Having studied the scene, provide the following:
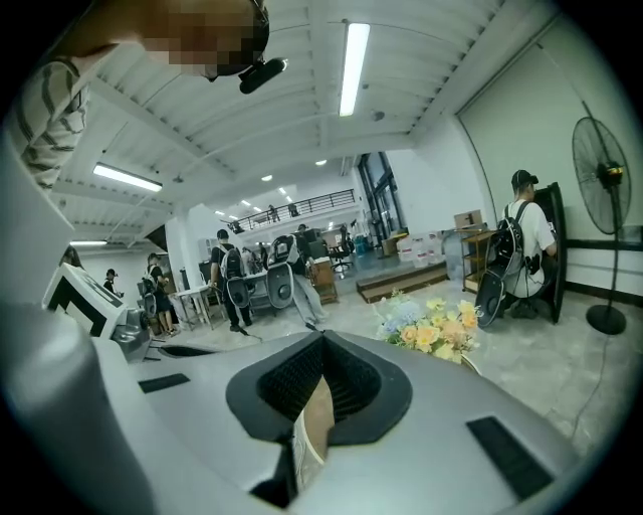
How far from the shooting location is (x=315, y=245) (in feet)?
9.826

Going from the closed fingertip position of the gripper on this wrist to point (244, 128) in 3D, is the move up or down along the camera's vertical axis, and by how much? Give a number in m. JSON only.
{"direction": "up", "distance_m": 1.846}

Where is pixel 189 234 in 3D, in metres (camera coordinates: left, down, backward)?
(2.988, -0.478, -2.731)

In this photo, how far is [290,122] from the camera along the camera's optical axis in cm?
162.6

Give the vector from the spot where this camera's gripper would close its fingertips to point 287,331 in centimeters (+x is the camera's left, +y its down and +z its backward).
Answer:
(44.9, 92.8, -172.3)

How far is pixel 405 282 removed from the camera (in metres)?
2.257

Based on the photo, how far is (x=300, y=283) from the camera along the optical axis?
1.766 m

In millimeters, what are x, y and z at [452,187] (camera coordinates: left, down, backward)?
(-2205, -1166, -1974)

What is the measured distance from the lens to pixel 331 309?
7.309 ft

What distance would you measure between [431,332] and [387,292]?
2029mm

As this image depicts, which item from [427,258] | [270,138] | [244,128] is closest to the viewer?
[244,128]

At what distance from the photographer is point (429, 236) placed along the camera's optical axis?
2.462 meters

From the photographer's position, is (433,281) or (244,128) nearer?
(244,128)

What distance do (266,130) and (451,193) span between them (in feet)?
10.164

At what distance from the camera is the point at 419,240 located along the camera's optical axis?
2499 mm

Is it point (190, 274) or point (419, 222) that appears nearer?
point (190, 274)

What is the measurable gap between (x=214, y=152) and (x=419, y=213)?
13.543 feet

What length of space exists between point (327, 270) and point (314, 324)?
0.879 metres

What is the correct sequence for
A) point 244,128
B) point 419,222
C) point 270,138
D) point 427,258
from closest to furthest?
1. point 244,128
2. point 270,138
3. point 427,258
4. point 419,222

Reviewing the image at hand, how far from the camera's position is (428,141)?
6.777 ft

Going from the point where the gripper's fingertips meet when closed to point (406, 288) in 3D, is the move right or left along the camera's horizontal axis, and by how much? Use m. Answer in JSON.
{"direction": "right", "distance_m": 1.248}

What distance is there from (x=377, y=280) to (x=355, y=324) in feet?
3.475

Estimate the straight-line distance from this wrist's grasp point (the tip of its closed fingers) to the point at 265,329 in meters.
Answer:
2.292

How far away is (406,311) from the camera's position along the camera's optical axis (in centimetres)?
33.9

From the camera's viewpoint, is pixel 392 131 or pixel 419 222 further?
pixel 419 222

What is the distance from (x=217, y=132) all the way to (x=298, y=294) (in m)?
2.472

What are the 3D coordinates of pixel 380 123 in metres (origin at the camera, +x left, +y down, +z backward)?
(-1.008, -2.335, -2.056)
